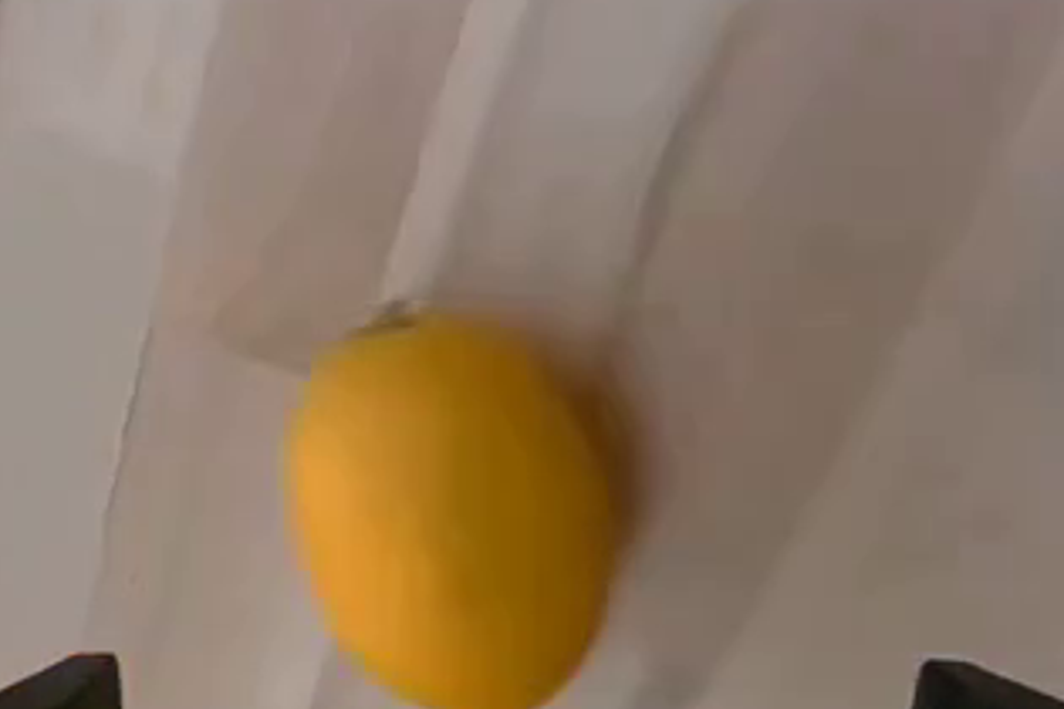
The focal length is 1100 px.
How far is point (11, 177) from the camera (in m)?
0.240
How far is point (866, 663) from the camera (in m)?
0.221
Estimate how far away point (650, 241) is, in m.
0.205
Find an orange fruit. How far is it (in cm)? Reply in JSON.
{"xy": [450, 511], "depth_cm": 18.9}
